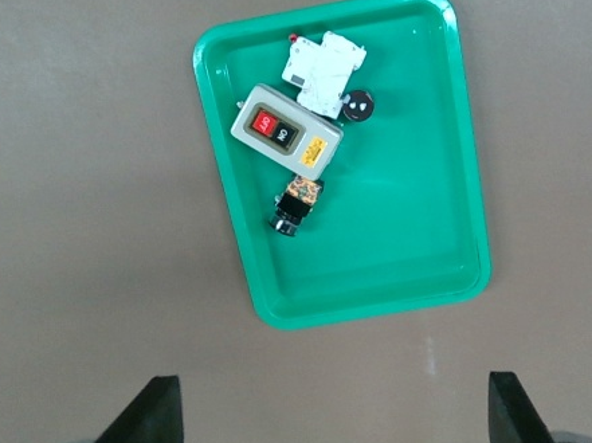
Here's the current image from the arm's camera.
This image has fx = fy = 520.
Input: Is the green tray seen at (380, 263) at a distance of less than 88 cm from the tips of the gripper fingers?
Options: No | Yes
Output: Yes
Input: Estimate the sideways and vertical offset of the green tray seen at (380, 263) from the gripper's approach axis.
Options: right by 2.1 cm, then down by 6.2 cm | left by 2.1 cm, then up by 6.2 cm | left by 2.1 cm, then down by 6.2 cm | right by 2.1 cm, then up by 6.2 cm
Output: right by 2.1 cm, then down by 6.2 cm
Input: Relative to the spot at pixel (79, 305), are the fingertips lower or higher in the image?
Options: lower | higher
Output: lower
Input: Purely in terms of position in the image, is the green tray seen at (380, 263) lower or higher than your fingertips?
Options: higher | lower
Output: higher
